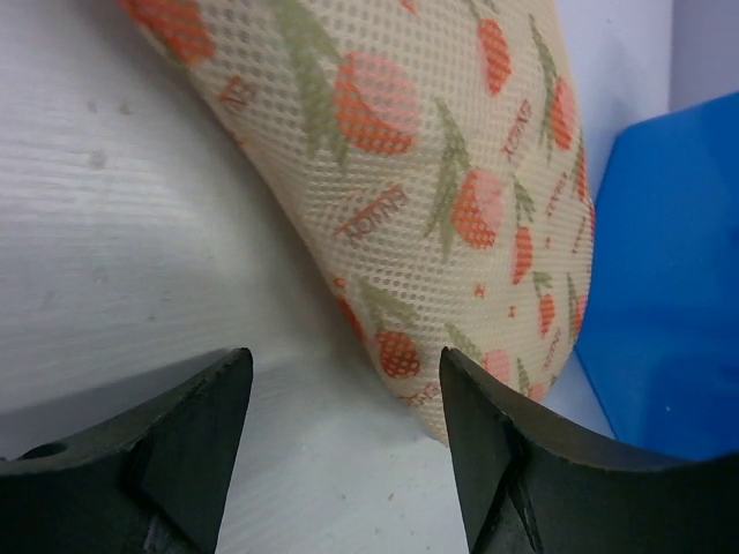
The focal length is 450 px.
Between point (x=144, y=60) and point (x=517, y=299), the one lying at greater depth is point (x=517, y=299).
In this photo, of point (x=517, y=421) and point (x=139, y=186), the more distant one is point (x=139, y=186).
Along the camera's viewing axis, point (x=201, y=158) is 13.8 centimeters out.
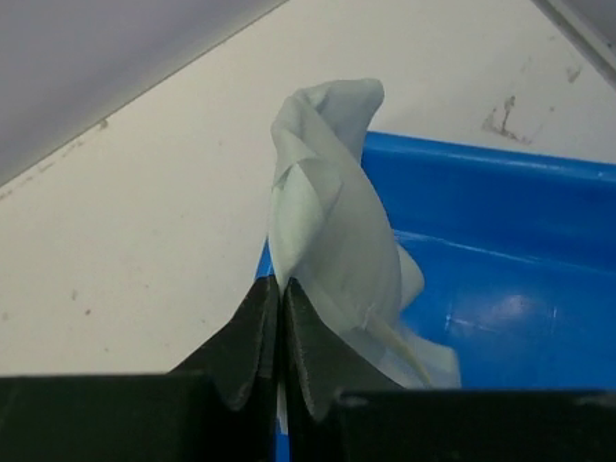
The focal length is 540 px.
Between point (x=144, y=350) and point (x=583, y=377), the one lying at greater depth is point (x=144, y=350).
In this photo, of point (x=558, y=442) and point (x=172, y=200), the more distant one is point (x=172, y=200).
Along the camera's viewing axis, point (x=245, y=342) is 9.8 centimeters out.
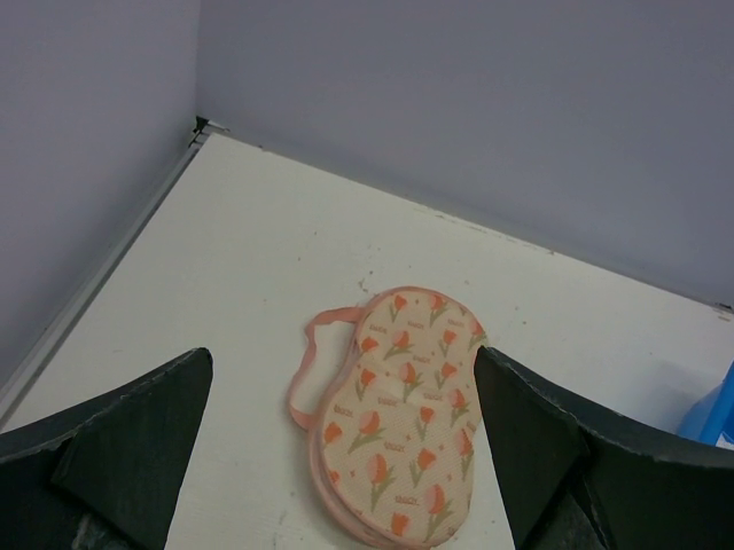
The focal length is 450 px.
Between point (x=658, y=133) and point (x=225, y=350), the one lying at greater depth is point (x=658, y=133).
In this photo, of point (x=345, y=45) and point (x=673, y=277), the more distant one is point (x=673, y=277).
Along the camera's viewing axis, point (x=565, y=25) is 61.5 centimeters out.
